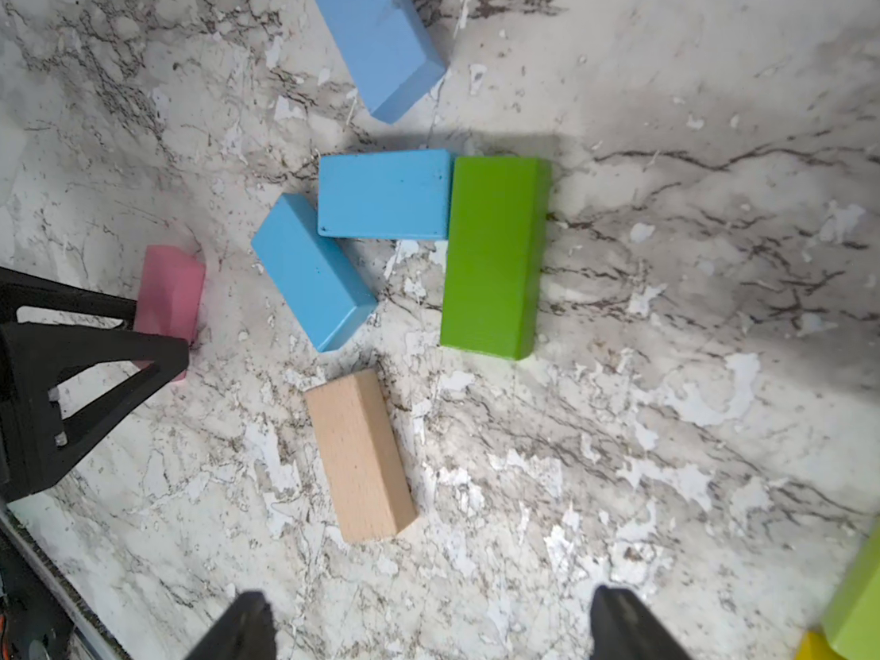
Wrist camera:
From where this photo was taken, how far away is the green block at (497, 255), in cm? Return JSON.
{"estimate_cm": 17.3}
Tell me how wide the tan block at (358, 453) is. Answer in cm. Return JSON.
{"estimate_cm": 3.3}
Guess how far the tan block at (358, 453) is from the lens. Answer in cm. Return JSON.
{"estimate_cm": 20.9}
